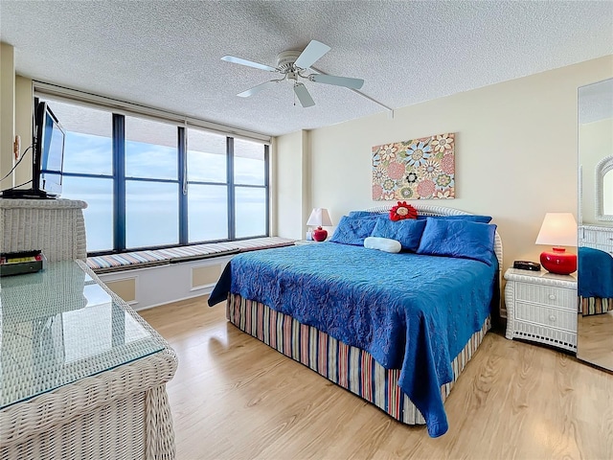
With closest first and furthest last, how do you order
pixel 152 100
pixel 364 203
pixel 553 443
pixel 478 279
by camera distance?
pixel 553 443 → pixel 478 279 → pixel 152 100 → pixel 364 203

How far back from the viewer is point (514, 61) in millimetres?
2559

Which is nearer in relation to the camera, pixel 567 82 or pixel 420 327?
pixel 420 327

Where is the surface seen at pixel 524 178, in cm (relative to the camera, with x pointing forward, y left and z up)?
(289, -215, 51)

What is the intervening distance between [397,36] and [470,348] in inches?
95.1

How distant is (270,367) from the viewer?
2191 mm

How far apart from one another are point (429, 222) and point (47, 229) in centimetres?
312

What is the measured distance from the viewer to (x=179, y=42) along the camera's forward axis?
226cm

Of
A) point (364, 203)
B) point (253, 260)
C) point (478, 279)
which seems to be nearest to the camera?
point (478, 279)

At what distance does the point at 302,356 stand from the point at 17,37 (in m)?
3.23

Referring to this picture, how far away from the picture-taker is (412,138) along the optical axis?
12.1 feet

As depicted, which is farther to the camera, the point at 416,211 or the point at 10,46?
the point at 416,211

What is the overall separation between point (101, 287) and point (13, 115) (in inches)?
103

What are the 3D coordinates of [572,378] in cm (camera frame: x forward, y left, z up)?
(201, -183, -102)

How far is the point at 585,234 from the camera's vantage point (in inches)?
90.3

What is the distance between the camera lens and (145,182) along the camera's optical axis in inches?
155

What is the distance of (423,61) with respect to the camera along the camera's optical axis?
101 inches

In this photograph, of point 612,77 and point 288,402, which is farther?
point 612,77

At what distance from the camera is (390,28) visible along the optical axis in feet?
6.83

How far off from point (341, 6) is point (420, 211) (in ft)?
7.88

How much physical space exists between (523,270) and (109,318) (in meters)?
3.14

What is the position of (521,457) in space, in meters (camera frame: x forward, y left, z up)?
(1.38, -1.02, -1.08)

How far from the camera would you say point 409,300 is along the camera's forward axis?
1.58 metres
